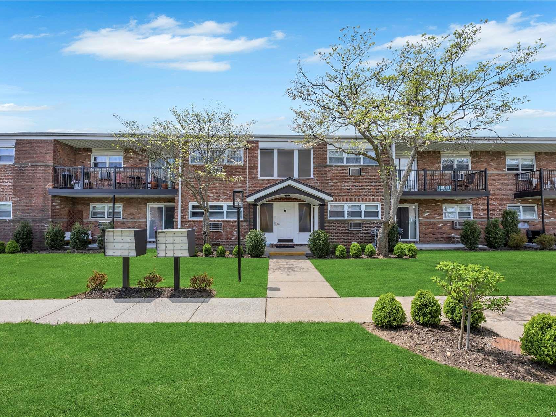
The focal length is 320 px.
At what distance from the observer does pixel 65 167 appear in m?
16.9

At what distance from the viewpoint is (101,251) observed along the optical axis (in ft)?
51.7

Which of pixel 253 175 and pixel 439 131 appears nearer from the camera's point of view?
pixel 439 131

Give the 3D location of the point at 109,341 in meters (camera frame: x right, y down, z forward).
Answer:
(-2.55, 2.02, 4.77)

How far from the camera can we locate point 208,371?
152 inches

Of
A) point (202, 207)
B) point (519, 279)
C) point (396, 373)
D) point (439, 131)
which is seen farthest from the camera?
point (202, 207)

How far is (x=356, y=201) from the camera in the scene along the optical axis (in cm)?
1712

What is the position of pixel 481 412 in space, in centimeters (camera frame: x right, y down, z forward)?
(198, 198, 312)

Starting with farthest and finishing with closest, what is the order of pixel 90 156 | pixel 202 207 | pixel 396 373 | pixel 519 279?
pixel 90 156
pixel 202 207
pixel 519 279
pixel 396 373

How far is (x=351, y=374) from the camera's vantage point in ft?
12.6

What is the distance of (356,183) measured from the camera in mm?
17182

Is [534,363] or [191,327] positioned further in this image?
[191,327]

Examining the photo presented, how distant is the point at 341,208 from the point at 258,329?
12496 millimetres

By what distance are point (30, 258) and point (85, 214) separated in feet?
18.8

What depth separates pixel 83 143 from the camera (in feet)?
59.4

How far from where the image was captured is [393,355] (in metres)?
4.34

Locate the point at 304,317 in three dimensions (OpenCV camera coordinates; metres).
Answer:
(0.50, 2.08, 6.07)

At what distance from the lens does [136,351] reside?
4.41 meters

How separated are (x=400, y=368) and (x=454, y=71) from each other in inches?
527

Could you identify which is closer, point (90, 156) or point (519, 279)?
point (519, 279)

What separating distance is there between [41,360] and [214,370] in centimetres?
235

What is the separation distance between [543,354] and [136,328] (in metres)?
5.87

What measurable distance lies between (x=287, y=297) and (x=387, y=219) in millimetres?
8248
